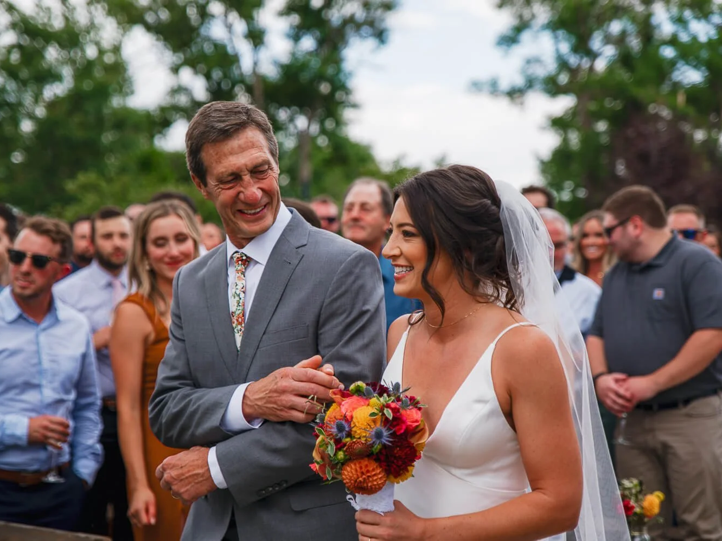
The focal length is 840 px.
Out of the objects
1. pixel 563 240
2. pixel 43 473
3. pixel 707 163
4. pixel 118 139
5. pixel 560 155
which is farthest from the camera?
pixel 118 139

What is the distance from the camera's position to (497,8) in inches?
1243

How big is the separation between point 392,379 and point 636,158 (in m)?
21.7

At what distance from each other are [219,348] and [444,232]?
99 centimetres

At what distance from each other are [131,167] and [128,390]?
27805 millimetres

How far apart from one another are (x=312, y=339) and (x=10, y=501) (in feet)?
9.81

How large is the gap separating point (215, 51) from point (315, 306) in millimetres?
25843

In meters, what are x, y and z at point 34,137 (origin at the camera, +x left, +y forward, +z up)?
(13.28, 34.25, 5.42)

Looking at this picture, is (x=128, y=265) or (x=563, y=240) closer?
(x=128, y=265)

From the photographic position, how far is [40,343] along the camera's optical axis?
5326 mm

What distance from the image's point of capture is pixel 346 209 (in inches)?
257

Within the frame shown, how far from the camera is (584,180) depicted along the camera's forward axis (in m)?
26.1

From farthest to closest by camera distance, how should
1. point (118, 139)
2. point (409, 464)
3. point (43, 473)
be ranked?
point (118, 139) → point (43, 473) → point (409, 464)

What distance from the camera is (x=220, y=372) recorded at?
3.23 m

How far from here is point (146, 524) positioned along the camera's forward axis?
484 centimetres

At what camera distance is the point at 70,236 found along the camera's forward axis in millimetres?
5755

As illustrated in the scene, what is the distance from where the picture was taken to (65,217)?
82.3ft

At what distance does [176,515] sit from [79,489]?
870 millimetres

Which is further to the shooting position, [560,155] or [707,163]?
[560,155]

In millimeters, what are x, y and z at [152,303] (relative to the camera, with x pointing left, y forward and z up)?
(1270, 5107, -203)

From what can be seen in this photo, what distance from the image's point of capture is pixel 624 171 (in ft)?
78.6

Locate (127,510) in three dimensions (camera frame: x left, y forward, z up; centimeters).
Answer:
(170, 613, -175)
